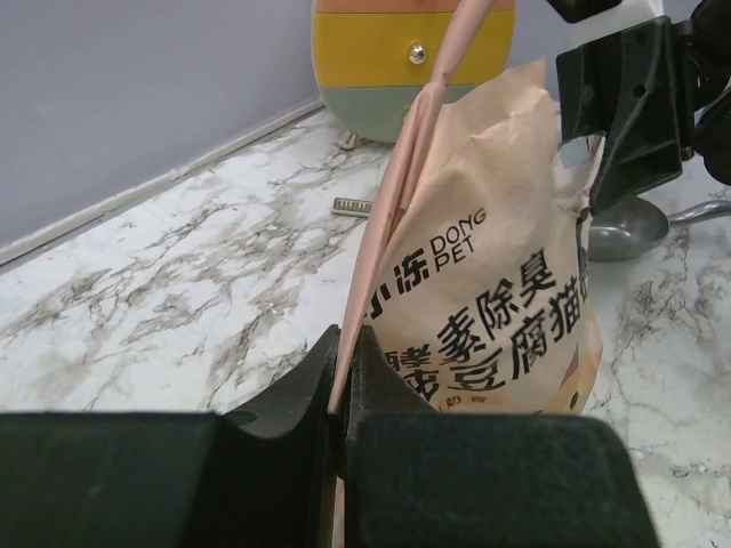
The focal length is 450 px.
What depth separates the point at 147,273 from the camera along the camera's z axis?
0.45m

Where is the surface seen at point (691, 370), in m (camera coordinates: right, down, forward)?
(0.289, 0.081, 0.397)

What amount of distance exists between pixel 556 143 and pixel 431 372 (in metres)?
0.11

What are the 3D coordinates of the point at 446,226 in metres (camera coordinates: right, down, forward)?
(0.027, -0.019, 0.160)

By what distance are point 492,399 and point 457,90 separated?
448 mm

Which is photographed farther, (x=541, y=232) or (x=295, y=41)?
(x=295, y=41)

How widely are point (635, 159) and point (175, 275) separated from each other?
411 millimetres

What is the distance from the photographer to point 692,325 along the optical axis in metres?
0.43

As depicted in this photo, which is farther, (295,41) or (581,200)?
(295,41)

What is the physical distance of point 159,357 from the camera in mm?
389

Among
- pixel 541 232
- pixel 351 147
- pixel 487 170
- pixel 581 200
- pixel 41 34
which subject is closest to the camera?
pixel 487 170

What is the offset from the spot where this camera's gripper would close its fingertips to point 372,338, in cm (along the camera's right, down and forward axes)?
(0.8, -0.2, -1.9)

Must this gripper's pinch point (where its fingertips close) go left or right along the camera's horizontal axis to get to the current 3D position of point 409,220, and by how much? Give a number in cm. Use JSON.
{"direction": "right", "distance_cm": 2.0}

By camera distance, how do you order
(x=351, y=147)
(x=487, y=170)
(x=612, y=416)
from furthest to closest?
(x=351, y=147), (x=612, y=416), (x=487, y=170)

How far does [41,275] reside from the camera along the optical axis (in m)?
0.45

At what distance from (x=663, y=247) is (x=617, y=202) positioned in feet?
0.92

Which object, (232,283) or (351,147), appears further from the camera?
(351,147)

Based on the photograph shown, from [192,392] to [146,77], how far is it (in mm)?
361

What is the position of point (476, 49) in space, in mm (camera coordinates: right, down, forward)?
(123, -264, 510)

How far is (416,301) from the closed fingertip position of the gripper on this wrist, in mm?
28

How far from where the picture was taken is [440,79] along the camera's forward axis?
14.1 centimetres

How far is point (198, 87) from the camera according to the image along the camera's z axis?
550 millimetres

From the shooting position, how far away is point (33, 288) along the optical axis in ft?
1.43

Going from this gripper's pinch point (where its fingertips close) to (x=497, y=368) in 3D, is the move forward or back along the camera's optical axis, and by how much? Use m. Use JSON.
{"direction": "forward", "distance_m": 0.041}

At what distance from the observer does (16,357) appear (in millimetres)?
385

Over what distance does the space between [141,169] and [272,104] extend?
0.21m

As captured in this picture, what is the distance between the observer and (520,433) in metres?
0.03
